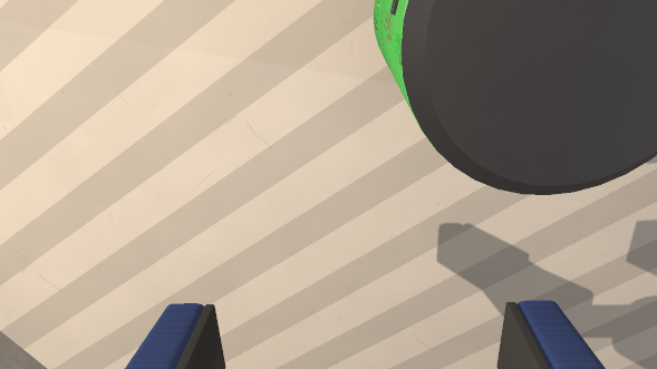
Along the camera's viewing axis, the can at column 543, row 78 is 8.6 cm out.
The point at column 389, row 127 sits 21.6 cm from the camera.
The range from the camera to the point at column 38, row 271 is 25.9 cm.
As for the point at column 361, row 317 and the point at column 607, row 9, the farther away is the point at column 361, row 317.
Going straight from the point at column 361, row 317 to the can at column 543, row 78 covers 20.4 cm.
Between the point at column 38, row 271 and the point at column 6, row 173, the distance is 6.1 cm.
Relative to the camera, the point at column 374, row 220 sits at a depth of 23.7 cm.
